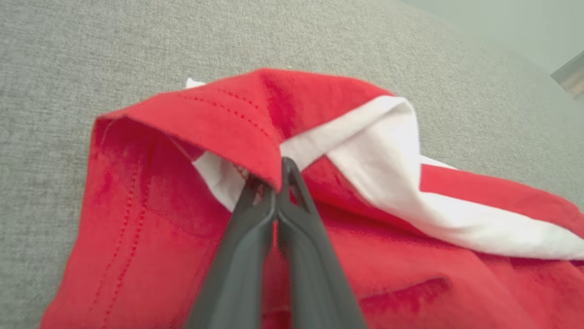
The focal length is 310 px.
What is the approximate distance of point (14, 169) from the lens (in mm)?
95

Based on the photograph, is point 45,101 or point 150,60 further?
point 150,60

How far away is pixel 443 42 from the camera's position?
350mm

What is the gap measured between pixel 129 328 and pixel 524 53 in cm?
128.4

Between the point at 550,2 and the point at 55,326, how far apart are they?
121.4cm

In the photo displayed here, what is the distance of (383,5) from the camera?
13.37 inches

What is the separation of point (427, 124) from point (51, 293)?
230 millimetres

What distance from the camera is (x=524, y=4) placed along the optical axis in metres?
0.863

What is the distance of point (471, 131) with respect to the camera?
0.255 meters

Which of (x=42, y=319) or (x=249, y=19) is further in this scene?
(x=249, y=19)

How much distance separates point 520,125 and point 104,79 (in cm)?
35.7

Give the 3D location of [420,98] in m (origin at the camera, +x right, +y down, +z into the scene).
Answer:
(0.098, -0.051, 0.245)

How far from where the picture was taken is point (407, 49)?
28.6 centimetres

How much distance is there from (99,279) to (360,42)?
0.238 metres

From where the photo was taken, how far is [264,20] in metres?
0.206

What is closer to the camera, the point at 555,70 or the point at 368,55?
the point at 368,55

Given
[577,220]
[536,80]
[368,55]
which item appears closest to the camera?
[577,220]

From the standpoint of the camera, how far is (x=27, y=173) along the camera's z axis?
0.318ft

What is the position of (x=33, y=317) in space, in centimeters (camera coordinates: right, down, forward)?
(-7.4, 4.5, 8.3)

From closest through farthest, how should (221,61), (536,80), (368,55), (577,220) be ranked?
(221,61) → (577,220) → (368,55) → (536,80)

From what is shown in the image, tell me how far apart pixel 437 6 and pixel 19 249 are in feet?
3.188

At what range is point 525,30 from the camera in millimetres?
942

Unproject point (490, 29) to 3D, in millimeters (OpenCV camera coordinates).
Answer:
(572, -391, 915)
